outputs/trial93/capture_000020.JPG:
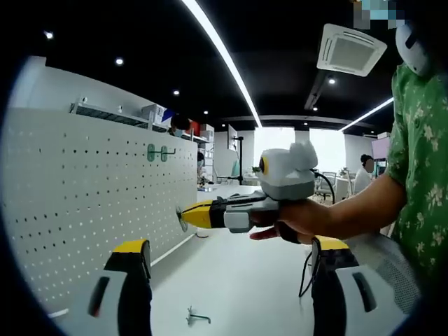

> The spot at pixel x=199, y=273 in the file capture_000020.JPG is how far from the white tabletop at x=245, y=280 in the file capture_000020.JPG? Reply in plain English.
Just about 0.12 meters.
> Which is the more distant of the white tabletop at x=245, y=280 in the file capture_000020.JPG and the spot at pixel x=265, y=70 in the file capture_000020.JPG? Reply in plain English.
Looks like the spot at pixel x=265, y=70 in the file capture_000020.JPG.
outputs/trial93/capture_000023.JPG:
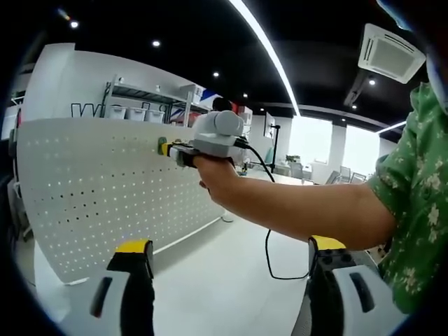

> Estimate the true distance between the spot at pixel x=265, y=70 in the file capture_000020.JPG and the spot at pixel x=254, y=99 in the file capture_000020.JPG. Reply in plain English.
Best guess: 1.42 meters.
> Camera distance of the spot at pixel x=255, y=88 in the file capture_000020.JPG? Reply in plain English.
The depth is 3.25 meters.
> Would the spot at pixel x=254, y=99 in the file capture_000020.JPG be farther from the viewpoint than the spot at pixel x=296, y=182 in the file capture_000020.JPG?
Yes.
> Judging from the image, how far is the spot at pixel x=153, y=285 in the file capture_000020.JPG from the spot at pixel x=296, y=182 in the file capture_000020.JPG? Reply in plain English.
I get 0.37 meters.
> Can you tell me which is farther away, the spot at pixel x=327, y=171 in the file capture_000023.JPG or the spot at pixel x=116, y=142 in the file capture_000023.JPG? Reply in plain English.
It's the spot at pixel x=327, y=171 in the file capture_000023.JPG.
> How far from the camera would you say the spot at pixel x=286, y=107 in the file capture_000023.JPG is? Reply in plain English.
Its depth is about 5.20 meters.
